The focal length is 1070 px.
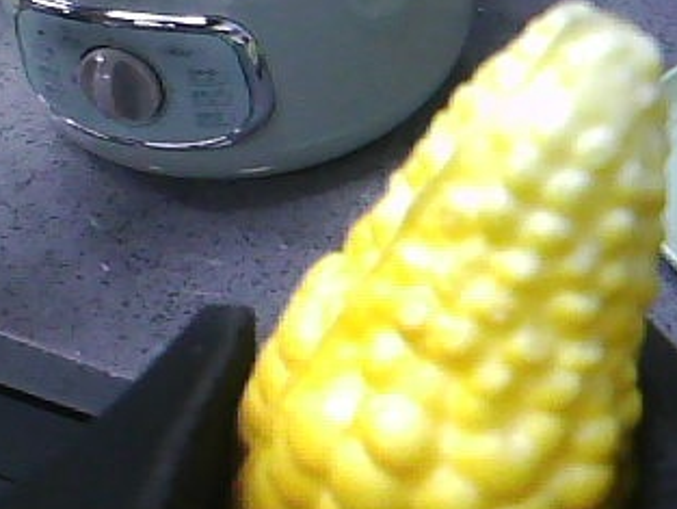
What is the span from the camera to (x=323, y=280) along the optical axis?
101 mm

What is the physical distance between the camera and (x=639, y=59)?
0.09 m

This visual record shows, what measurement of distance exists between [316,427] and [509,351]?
17mm

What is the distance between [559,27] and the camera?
9.2 cm

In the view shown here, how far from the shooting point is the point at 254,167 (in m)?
0.53

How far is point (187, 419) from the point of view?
94 millimetres

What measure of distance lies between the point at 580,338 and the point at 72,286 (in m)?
0.46

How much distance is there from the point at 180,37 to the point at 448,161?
14.97 inches

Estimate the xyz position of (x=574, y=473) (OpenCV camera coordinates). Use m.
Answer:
(0.019, 0.017, 0.087)

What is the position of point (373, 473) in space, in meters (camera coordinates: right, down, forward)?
(0.003, 0.017, 0.087)

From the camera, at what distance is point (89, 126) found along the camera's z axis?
1.715 ft

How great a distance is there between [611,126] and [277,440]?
0.126 ft

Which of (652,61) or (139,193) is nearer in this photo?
(652,61)

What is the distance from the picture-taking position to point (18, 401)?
0.57m

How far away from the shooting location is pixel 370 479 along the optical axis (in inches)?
3.43

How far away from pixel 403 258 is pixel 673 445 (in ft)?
0.09

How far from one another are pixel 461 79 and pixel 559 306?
52.5cm

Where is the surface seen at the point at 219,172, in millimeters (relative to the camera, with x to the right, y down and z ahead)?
(-58, -40, 528)

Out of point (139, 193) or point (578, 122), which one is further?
point (139, 193)

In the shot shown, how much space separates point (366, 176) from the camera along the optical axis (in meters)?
0.54

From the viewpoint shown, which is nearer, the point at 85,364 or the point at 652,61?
the point at 652,61
